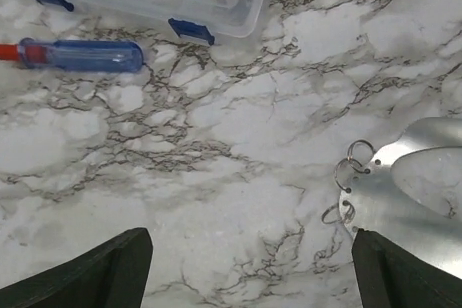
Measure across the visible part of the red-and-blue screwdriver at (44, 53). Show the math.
Real span ~ 2.0 cm
Opposite edges: (44, 67), (45, 42)
Apparent span = sqrt((45 - 44)**2 + (67 - 42)**2) = 25 px
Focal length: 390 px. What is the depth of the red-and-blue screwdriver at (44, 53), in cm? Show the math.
Distance from the camera = focal length * real span / apparent span = 390 * 2.0 / 25 = 31.2 cm
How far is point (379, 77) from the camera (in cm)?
28.1
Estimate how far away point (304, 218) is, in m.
0.279
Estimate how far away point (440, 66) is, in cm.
27.5
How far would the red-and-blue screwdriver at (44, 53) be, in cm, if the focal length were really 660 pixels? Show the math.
Distance from the camera = focal length * real span / apparent span = 660 * 2.0 / 25 = 52.8 cm
